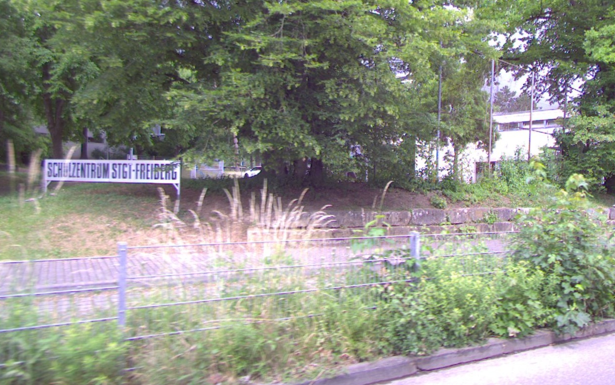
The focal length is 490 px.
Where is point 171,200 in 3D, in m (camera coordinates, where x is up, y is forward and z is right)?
(-0.18, 11.85, -3.17)

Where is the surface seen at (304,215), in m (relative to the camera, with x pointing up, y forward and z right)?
(-0.49, 10.84, -0.05)

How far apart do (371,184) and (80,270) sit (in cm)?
860

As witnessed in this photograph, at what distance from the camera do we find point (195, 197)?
12.0 metres

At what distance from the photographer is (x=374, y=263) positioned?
5.28 meters

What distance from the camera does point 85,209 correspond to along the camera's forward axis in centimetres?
1119

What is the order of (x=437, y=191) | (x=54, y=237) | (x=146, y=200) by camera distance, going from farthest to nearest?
(x=437, y=191), (x=146, y=200), (x=54, y=237)

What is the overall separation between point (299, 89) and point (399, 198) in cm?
406

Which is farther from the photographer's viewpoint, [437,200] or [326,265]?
[437,200]

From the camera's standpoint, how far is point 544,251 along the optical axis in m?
5.33

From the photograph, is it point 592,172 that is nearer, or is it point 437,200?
point 437,200

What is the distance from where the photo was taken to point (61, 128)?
96.7 ft

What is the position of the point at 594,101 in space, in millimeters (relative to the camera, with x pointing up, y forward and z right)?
(3219, 17246, 10638)

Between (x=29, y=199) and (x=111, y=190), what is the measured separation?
1.86 meters

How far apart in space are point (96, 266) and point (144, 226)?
2858 millimetres

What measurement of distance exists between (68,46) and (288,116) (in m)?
4.42

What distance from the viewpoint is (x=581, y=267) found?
4913 mm

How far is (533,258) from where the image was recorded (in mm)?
4998

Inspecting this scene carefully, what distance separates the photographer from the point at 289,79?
10.3 metres

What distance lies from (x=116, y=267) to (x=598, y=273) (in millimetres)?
6480

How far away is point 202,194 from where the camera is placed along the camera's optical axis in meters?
12.2

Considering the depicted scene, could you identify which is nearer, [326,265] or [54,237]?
[326,265]

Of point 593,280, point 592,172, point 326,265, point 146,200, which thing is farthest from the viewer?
point 592,172
